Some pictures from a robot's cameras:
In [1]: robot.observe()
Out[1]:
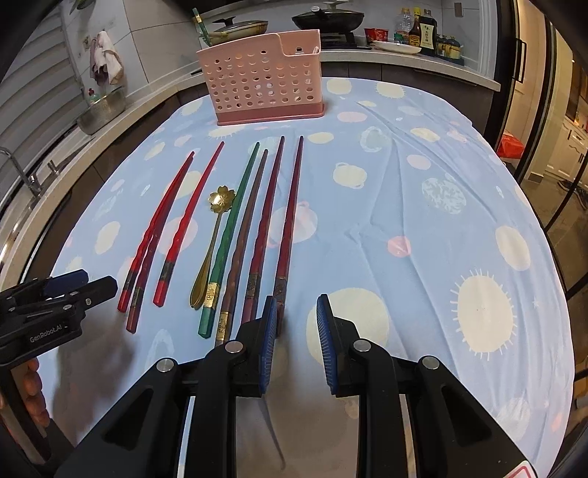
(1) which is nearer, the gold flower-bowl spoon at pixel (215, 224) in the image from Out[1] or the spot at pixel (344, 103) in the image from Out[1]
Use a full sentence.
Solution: Of the gold flower-bowl spoon at pixel (215, 224) in the image from Out[1] and the spot at pixel (344, 103) in the image from Out[1], the camera is closer to the gold flower-bowl spoon at pixel (215, 224) in the image from Out[1].
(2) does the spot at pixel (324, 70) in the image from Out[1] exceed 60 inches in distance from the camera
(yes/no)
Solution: No.
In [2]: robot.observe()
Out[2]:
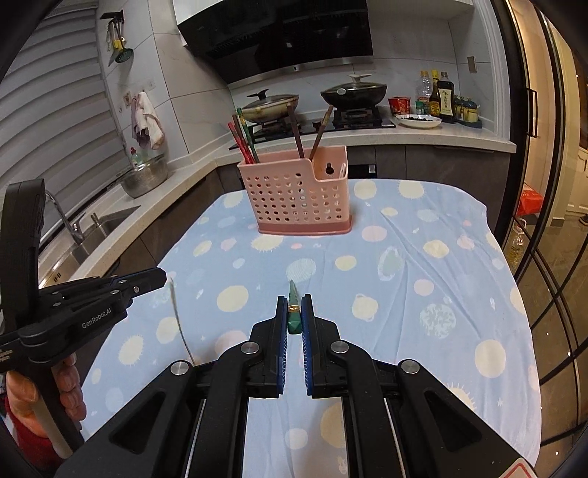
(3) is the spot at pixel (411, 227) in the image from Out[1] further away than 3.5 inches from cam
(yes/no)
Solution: Yes.
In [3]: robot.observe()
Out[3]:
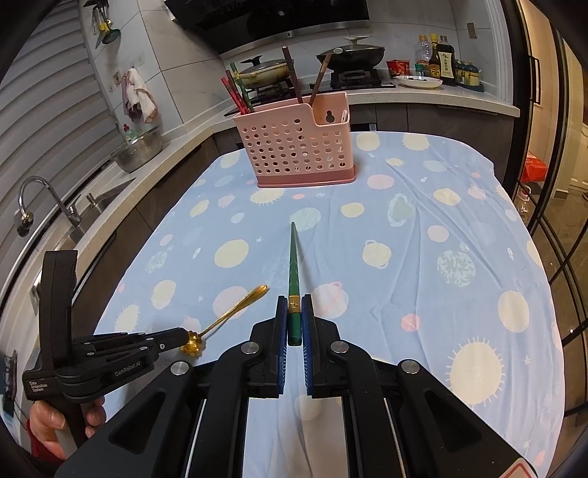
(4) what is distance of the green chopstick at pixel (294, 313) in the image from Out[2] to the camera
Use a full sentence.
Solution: The distance between the camera and the green chopstick at pixel (294, 313) in the image from Out[2] comes out to 4.8 inches.
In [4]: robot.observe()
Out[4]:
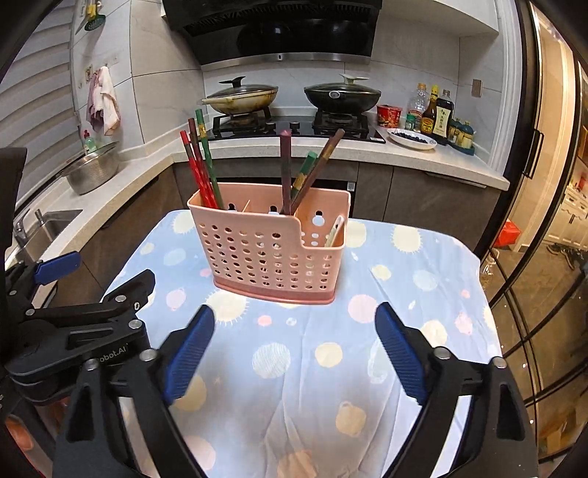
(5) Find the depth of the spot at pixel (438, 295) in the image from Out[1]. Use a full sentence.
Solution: The spot at pixel (438, 295) in the image from Out[1] appears at a camera distance of 5.3 inches.
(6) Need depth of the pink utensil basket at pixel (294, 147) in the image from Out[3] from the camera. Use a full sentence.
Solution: The z-distance from the camera to the pink utensil basket at pixel (294, 147) in the image from Out[3] is 13.5 inches.
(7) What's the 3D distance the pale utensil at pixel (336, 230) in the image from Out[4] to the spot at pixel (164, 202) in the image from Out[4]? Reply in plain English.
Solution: Straight-line distance, the pale utensil at pixel (336, 230) in the image from Out[4] to the spot at pixel (164, 202) in the image from Out[4]: 28.6 inches.
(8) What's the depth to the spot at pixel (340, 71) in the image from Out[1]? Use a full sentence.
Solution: The distance from the camera to the spot at pixel (340, 71) in the image from Out[1] is 24.3 inches.
